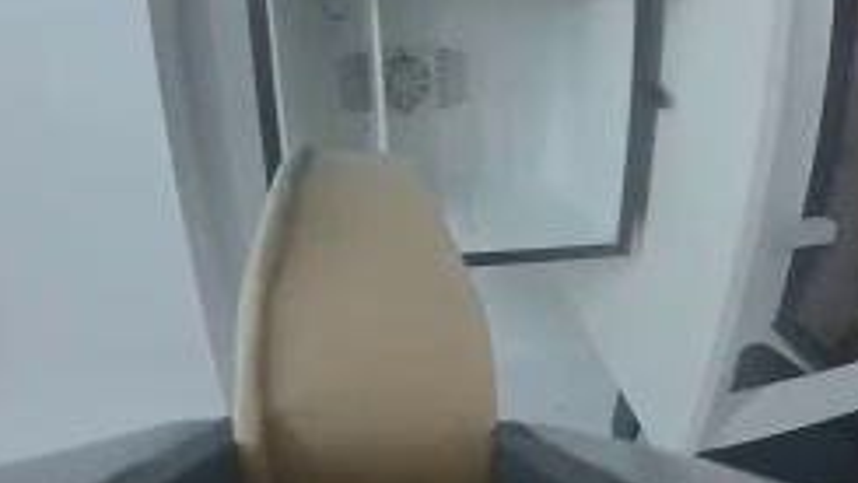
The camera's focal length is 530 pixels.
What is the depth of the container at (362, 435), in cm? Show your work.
True size ≈ 4.7 cm
Edge pixels: (232, 397), (495, 397)
Size in pixels = 495 − 232 = 263 px
Depth = focal length × true size ÷ size in pixels = 530 × 4.7 ÷ 263 = 9.5 cm
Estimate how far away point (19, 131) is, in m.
0.90
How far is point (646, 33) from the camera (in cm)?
56.9
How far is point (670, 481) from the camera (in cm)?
6.3
